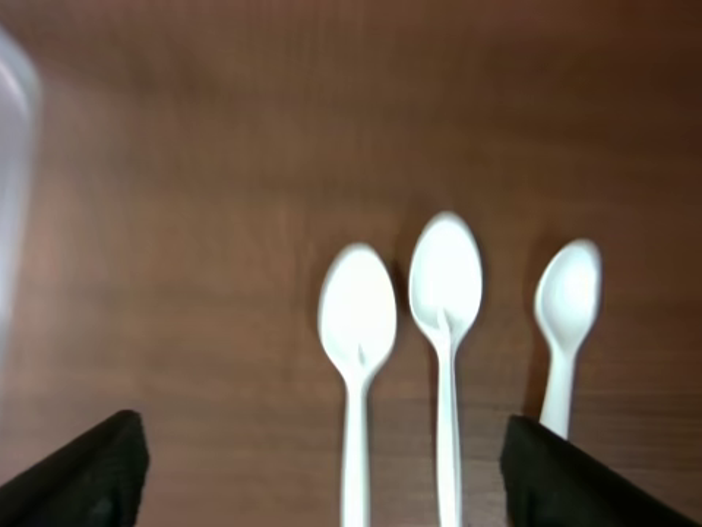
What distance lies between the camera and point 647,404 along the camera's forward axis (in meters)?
0.269

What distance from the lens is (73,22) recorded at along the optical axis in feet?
0.768

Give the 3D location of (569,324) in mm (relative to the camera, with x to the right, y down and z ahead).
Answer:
(114, 32, 255)

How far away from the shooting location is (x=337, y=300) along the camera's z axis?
242mm

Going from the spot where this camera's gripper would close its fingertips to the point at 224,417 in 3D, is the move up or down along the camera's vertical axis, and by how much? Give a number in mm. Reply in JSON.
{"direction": "down", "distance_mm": 43}

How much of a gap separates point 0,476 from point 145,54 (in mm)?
222

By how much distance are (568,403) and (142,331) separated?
0.743 feet

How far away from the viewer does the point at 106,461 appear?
0.076 metres

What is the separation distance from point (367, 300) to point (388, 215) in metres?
0.047

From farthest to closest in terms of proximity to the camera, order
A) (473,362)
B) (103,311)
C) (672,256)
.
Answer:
(672,256) → (473,362) → (103,311)

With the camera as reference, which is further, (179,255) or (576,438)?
(576,438)

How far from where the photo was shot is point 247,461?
0.236m

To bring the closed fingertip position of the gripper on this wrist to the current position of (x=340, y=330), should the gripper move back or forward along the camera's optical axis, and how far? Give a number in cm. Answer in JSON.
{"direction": "forward", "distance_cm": 14.7}

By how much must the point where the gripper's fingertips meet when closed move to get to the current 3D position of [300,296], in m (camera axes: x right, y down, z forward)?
(-0.021, -0.017, 0.150)

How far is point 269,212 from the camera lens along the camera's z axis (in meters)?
0.244

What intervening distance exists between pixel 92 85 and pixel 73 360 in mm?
140

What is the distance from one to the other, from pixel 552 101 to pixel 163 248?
226mm

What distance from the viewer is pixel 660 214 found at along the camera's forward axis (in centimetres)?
27.7

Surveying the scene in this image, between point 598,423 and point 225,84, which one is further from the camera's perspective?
point 598,423

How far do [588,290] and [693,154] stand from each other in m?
0.108

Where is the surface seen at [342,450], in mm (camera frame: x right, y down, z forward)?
(-4, 96, 244)

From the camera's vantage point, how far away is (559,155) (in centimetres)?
26.9

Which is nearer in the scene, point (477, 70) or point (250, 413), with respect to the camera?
point (250, 413)

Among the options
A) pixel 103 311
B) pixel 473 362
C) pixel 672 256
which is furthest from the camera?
pixel 672 256

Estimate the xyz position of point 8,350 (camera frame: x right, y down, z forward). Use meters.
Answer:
(-0.169, 0.043, 0.222)

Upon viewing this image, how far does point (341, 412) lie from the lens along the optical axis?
245mm

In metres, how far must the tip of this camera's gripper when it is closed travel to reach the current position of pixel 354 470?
0.165
